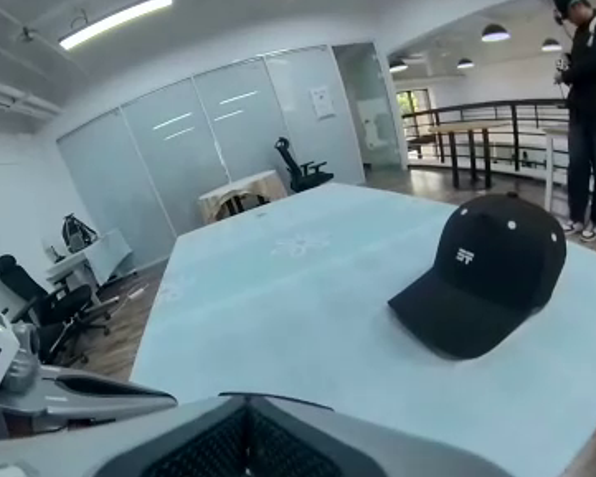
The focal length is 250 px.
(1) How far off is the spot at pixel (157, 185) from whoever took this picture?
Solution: 10.4 ft
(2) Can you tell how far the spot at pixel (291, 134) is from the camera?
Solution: 12.2 ft
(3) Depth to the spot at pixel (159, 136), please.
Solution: 9.9 ft
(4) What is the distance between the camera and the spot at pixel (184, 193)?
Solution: 10.9 ft
